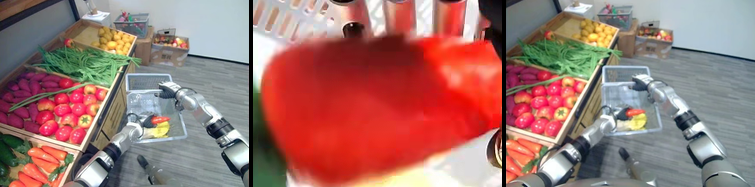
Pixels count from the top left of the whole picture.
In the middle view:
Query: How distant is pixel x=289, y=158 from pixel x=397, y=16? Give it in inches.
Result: approx. 3.8 inches
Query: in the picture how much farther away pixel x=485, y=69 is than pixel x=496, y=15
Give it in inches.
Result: approx. 2.0 inches
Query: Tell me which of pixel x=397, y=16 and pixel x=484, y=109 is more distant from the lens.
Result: pixel x=397, y=16
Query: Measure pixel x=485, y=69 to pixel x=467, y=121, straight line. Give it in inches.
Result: approx. 1.1 inches
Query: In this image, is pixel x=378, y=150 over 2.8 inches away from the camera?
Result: yep
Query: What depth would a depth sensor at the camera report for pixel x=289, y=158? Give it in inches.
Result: approx. 5.2 inches
